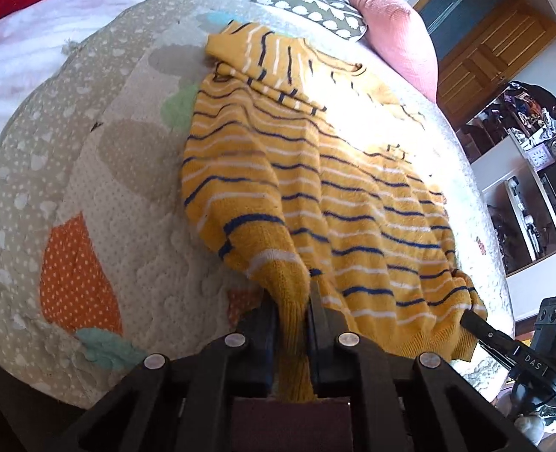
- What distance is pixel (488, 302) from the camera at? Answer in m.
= 0.331
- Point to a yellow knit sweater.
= (336, 188)
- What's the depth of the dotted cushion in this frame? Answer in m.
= 0.487
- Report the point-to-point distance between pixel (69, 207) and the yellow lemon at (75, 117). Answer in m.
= not visible
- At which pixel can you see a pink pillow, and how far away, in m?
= (391, 43), 0.525 m
